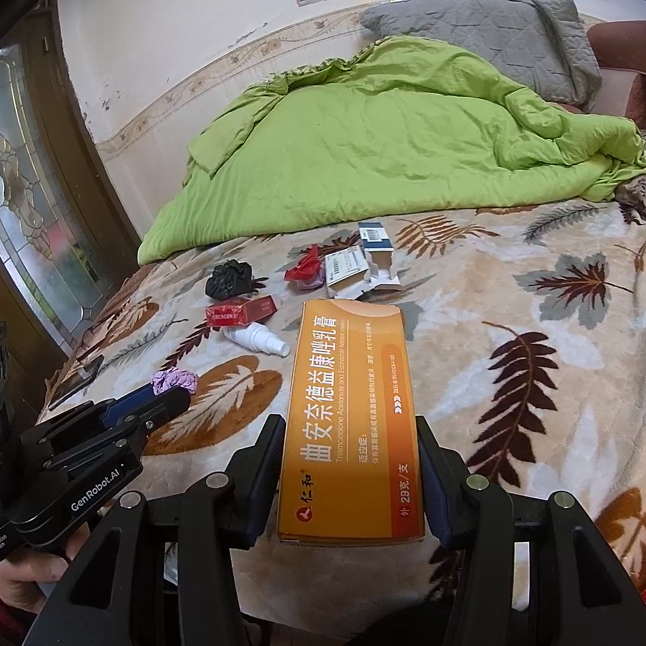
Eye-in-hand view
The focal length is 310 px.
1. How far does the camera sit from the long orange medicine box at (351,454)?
9 centimeters
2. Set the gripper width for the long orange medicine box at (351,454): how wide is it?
4 centimeters
